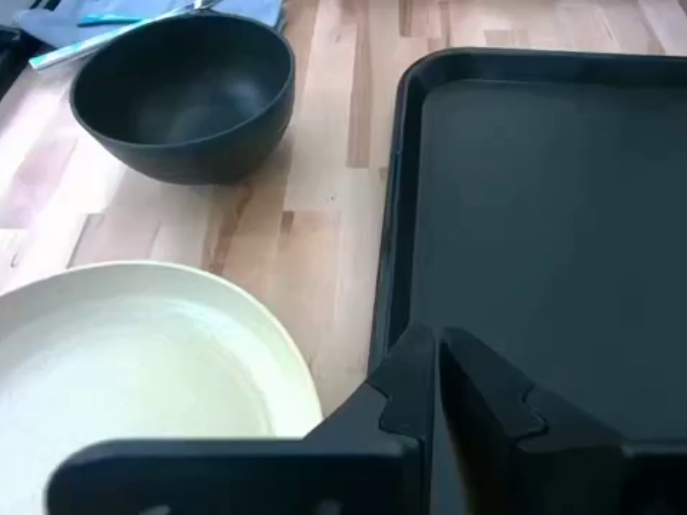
How far does the hand have to reach forward to get level with the plate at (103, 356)? Answer in a sentence.
Moving straight along its axis, the tool tip reaches the level of the plate after 14.5 centimeters.
fingers to the bowl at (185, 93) how far
Answer in a sentence.
The distance from the fingertips to the bowl is 37.6 centimeters.
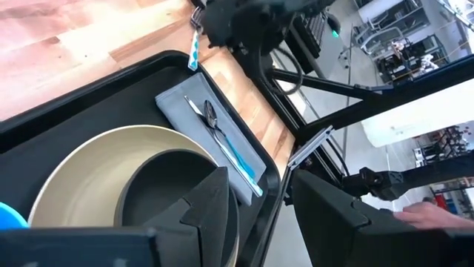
How far does the hand have to reach forward to get level with the teal-handled spoon at (215, 127)? Answer in a sentence.
Moving straight along its axis, the tool tip reaches the level of the teal-handled spoon at (215, 127) after 33.4 centimeters.
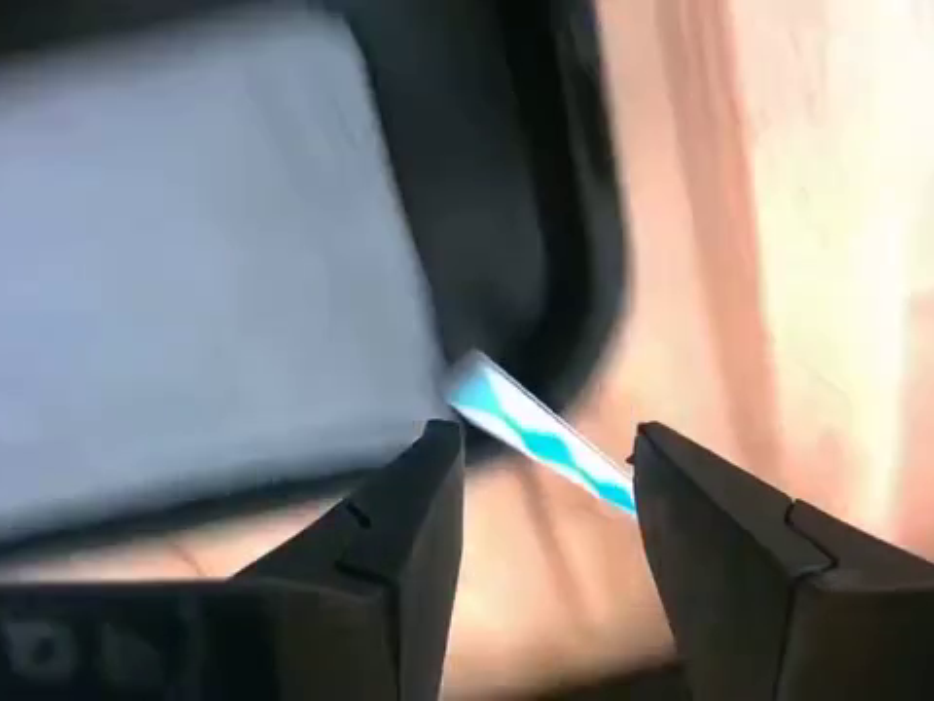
How far does the hand have to reach forward to get level with the blue-handled utensil? Answer in a sentence.
Moving straight along its axis, the tool tip reaches the level of the blue-handled utensil after 11.2 centimeters.
